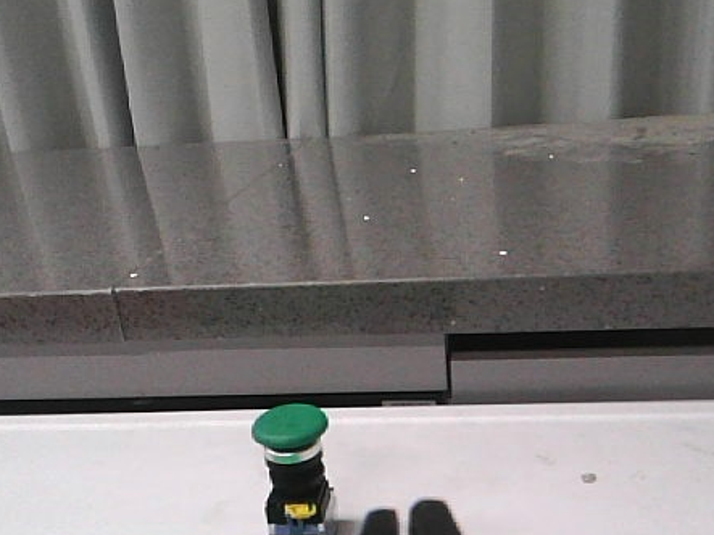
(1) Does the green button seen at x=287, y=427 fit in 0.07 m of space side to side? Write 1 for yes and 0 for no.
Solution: 1
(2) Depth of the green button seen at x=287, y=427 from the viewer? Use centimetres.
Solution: approx. 39.4 cm
